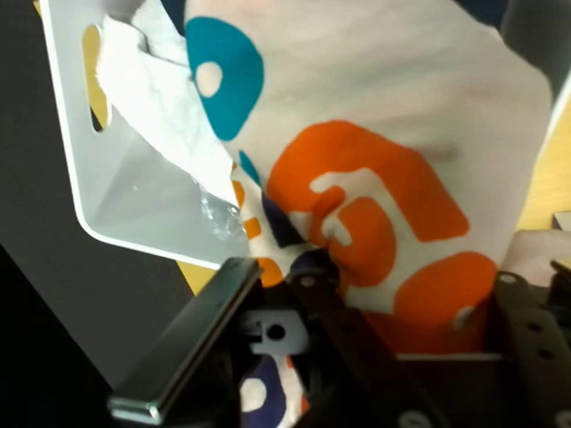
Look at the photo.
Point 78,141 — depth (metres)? It's about 0.412 m away.
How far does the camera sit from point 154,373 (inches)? Estimated at 3.4 in.
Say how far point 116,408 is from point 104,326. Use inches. Somewhere around 88.1 in.
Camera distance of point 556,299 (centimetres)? Maybe 11.2 cm.
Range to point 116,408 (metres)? Close to 0.079 m.
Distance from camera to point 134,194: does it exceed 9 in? Yes
